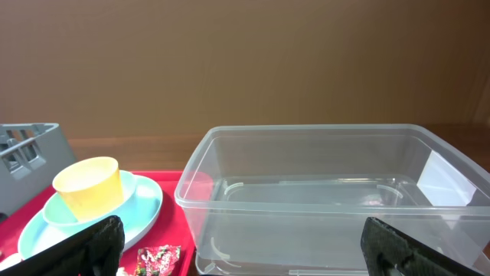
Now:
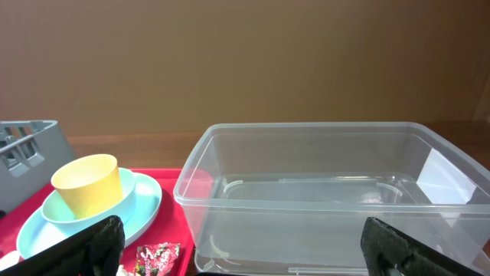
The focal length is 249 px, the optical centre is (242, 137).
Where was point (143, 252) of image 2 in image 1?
[144, 255]
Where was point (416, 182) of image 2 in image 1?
[417, 184]
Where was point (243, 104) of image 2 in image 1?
[243, 107]
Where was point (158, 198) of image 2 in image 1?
[158, 201]
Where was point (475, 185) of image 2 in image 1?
[475, 187]
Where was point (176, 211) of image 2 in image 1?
[177, 213]
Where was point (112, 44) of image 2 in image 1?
[114, 47]
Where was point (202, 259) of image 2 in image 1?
[203, 261]
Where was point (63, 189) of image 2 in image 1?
[64, 192]
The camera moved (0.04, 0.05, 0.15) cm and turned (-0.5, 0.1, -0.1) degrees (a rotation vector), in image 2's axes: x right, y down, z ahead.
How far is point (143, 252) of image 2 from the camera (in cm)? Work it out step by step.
Match in image 1: (144, 255)
Lens distortion: small
With the camera's turn undone = (144, 255) rotated by (0.5, -0.1, 0.1) degrees = (144, 252)
Parallax in x = 144 − 143 = 1 px, too small to triangulate
Depth by eye ≈ 30.0 cm
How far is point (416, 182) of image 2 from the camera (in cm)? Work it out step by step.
Match in image 1: (417, 184)
Lens distortion: small
With the camera's turn undone = (417, 184) rotated by (0.5, -0.1, 0.1) degrees = (416, 182)
Parallax in x = 416 − 416 = 0 px, too small to triangulate
Depth by eye ≈ 35.4 cm
